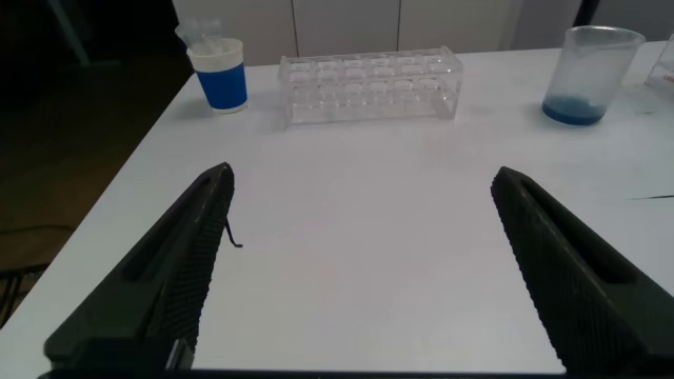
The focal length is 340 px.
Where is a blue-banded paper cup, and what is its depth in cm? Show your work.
Position in the image: (218, 63)
Edge pixels: (201, 83), (243, 70)
Span in pixels = sqrt((243 - 201)^2 + (83 - 70)^2) = 44 px
Real span: about 6.3 cm
Depth = focal length * real span / span in pixels = 340 * 6.3 / 44 = 48.7 cm
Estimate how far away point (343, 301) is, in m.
0.271
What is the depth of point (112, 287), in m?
0.069
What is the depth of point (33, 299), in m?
0.288
